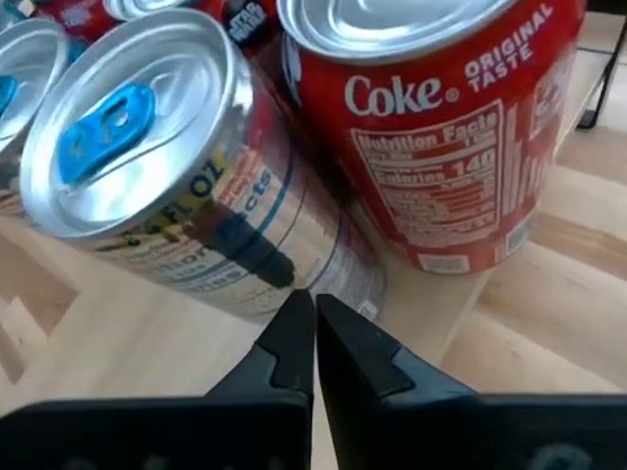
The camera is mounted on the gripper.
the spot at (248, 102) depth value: 3.2 inches.
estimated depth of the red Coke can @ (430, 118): 3.4 inches.
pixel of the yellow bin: No yellow bin visible.
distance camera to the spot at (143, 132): 3.1 inches.
